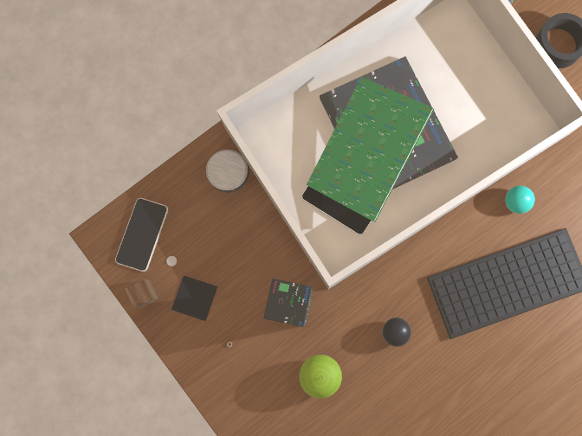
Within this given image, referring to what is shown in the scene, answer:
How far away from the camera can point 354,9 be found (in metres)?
2.17

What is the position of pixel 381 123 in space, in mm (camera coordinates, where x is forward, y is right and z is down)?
(1297, 178, -186)

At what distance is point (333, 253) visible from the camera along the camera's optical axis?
4.424 feet

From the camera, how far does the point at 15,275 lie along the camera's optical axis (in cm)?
207.9

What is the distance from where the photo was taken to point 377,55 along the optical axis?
1409 millimetres

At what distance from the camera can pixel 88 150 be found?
83.86 inches

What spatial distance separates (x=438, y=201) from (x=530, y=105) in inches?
11.23

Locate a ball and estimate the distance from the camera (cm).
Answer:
(520, 199), 129.7 cm

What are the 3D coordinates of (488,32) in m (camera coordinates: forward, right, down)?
(1.406, 0.421, -0.397)

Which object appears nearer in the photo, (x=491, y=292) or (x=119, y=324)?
(x=491, y=292)

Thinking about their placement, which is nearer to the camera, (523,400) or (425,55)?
(523,400)

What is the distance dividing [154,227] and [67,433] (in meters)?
0.97

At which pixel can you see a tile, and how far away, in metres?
[194,298], 1.347 metres

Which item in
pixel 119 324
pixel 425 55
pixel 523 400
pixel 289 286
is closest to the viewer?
pixel 289 286

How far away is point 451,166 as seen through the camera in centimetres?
136.6

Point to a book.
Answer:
[369,148]

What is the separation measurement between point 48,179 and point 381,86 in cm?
125.3

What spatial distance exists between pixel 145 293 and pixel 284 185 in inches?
13.87

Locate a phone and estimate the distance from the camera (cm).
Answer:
[141,234], 136.6 cm

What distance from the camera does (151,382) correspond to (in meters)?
2.01

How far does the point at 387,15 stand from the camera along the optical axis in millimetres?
1308
